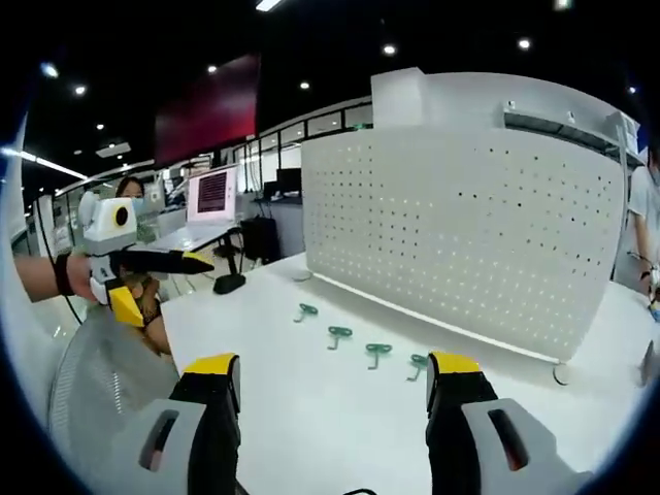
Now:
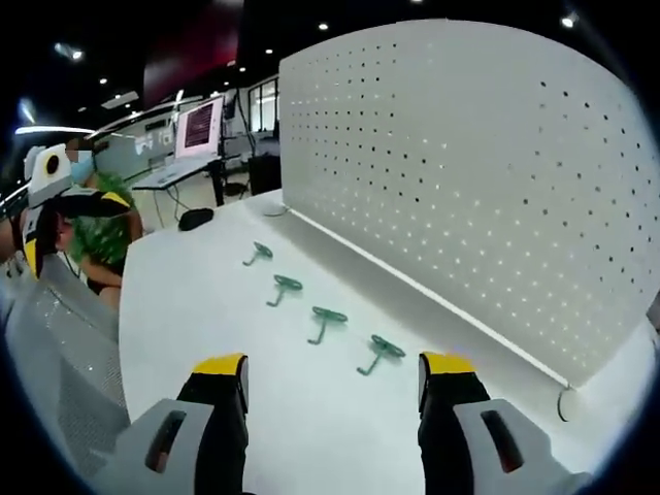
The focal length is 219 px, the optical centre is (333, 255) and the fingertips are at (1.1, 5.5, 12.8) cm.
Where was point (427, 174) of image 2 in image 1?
[420, 226]
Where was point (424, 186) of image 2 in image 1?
[419, 235]
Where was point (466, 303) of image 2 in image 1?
[464, 322]
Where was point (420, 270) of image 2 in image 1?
[424, 306]
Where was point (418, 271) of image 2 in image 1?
[422, 307]
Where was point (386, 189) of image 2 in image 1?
[390, 245]
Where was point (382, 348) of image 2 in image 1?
[419, 363]
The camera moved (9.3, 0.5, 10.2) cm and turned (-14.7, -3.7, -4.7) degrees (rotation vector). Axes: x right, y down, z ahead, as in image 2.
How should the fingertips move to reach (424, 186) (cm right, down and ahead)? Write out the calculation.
Same point in image 1: (419, 235)
Lens distortion: too large to triangulate
Depth by eye ≈ 23.9 cm
Right of the camera ≈ 11.0 cm
Down from the camera ≈ -8.4 cm
From the fingertips = (right, down, depth) − fingertips = (11.0, -8.4, 23.9) − (1.1, 5.5, 12.8) = (9.9, -13.9, 11.1) cm
If I closed now, would that point be between the fingertips? no
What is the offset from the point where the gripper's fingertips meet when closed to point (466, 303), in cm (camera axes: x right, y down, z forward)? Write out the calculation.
Same point in image 1: (464, 322)
Lens distortion: too large to triangulate
Depth by eye ≈ 24.7 cm
Right of the camera ≈ 17.8 cm
Down from the camera ≈ 6.5 cm
From the fingertips = (right, down, depth) − fingertips = (17.8, 6.5, 24.7) − (1.1, 5.5, 12.8) = (16.7, 1.0, 11.9) cm
If I closed now, would that point be between the fingertips? no
